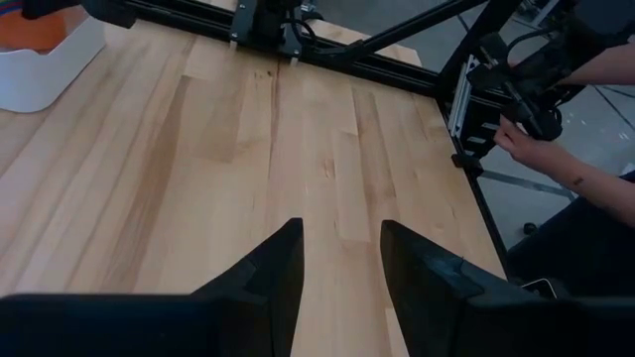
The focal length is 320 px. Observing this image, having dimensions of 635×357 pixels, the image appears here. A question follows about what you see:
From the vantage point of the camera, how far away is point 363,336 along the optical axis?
1.075 feet

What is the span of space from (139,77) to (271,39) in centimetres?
22.7

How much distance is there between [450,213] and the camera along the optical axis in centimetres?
47.7

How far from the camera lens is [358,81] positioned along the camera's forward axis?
612 millimetres

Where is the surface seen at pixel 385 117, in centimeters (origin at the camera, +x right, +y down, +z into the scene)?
(11.6, -11.4, 57.0)

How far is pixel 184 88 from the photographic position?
455 millimetres

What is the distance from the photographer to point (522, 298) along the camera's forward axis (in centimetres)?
6.0

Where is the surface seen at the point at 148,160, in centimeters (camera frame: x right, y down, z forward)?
(-19.8, -2.5, 36.8)

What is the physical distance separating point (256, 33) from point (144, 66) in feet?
0.632

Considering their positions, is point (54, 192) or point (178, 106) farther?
point (178, 106)

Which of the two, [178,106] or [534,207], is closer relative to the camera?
[178,106]

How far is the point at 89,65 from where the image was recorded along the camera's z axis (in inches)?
16.73

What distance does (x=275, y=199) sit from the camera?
1.287ft

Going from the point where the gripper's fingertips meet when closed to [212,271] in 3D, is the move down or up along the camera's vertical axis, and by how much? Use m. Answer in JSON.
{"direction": "down", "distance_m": 0.070}

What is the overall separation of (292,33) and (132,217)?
16.99 inches

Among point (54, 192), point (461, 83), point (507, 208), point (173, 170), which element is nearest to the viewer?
point (54, 192)

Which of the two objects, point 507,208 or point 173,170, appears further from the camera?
point 507,208

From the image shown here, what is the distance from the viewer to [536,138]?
50.6 centimetres

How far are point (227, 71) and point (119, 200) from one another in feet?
0.884

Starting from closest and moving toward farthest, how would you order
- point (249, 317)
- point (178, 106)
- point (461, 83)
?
1. point (249, 317)
2. point (178, 106)
3. point (461, 83)

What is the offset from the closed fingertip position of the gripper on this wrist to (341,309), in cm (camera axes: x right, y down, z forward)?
(1.3, 11.6, 22.7)

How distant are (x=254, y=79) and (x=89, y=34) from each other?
0.724 feet

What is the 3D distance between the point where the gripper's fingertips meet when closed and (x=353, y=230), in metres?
0.297

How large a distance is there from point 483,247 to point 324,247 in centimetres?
24.3

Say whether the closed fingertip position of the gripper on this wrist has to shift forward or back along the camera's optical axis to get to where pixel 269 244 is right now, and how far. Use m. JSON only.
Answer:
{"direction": "back", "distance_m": 0.027}

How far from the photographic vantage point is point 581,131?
3.004m

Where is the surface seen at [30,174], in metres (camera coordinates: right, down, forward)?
(-0.288, -0.008, 0.317)
